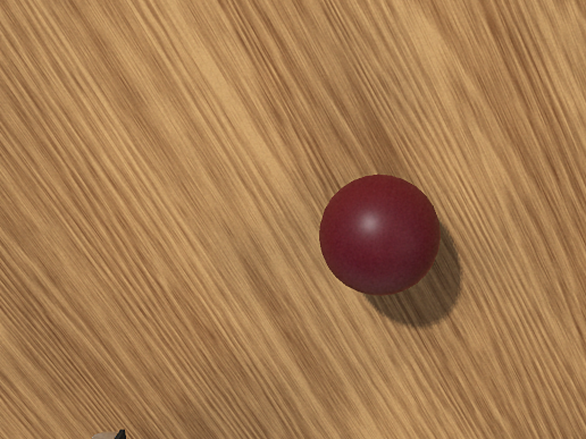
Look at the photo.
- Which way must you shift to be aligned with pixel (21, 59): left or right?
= left
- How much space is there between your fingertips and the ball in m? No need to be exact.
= 0.09
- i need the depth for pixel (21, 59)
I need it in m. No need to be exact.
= 0.21
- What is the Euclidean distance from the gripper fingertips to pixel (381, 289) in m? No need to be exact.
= 0.09
